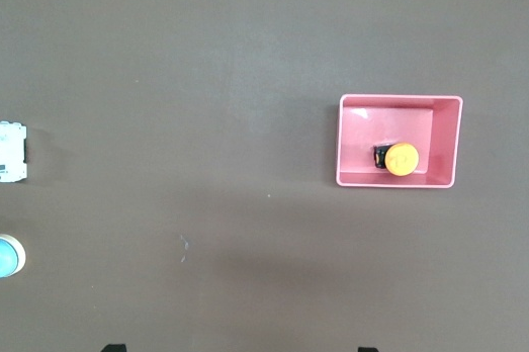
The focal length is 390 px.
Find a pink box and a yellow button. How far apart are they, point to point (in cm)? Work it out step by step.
Pink box: pixel (425, 121), depth ≈ 52.7 cm
Yellow button: pixel (403, 157), depth ≈ 45.0 cm
Gap across the image ≈ 8.2 cm
Depth gap = 52.7 - 45.0 = 7.7 cm
Total distance = √(gap across the image² + depth gap²) = √(8.2² + 7.7²) = 11.2 cm
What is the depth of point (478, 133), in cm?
53.0
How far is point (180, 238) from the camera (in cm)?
57.0
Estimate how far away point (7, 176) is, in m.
0.519
